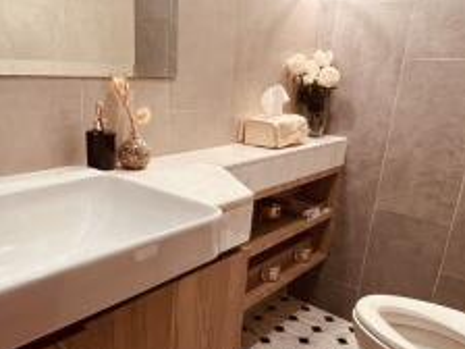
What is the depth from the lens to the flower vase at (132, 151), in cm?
110.6
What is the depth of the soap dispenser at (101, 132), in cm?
107.4
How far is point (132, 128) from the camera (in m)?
1.106
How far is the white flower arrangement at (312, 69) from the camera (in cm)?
167.0
